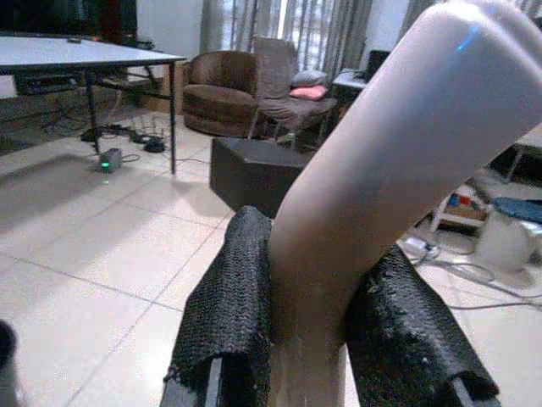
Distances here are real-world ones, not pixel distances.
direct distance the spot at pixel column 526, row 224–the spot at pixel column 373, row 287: 161 centimetres
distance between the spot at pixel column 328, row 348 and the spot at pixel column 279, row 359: 1 centimetre
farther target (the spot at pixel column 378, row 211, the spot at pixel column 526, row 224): the spot at pixel column 526, row 224
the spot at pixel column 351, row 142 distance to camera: 6 centimetres
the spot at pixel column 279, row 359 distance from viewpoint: 8 centimetres
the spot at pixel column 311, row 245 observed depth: 7 centimetres
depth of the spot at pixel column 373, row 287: 7 centimetres
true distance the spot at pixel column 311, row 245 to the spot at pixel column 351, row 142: 2 centimetres
